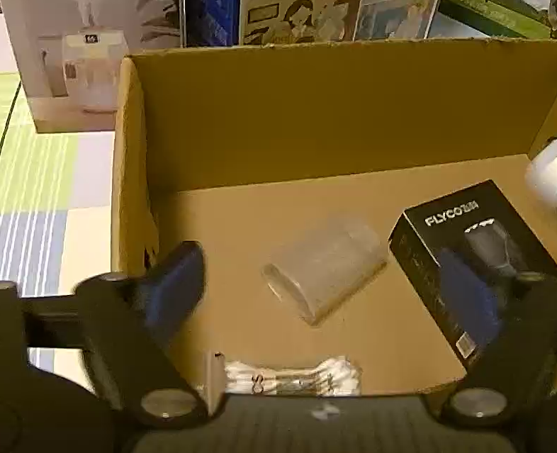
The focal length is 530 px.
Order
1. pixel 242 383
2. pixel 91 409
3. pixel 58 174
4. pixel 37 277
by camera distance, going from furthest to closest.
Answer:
1. pixel 58 174
2. pixel 37 277
3. pixel 242 383
4. pixel 91 409

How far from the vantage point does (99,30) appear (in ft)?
1.124

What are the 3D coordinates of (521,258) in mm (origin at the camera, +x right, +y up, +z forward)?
(159, -26, 325)

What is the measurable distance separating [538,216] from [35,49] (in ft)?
1.375

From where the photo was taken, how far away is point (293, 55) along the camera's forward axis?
0.307 meters

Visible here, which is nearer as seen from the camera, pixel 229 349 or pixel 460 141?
pixel 229 349

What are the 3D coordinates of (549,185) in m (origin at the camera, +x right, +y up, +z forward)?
(0.117, 0.014, 0.208)

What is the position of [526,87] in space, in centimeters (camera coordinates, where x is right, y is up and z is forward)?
(19.1, 10.2, 36.5)

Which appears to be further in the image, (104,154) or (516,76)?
(104,154)

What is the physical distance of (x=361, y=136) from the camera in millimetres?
378

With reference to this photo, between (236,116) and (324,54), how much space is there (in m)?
0.071

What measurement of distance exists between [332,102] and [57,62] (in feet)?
0.684

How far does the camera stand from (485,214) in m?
0.345

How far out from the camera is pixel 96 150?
0.414 metres

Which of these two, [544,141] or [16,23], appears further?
[544,141]

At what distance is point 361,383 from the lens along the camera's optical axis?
32.0cm

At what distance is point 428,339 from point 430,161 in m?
0.156

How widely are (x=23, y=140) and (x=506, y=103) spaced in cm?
39.9

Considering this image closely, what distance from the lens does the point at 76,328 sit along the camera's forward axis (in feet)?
0.300

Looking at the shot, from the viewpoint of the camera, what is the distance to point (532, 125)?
0.408m

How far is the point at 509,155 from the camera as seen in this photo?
0.438 m

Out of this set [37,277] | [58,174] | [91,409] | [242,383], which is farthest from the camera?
[58,174]
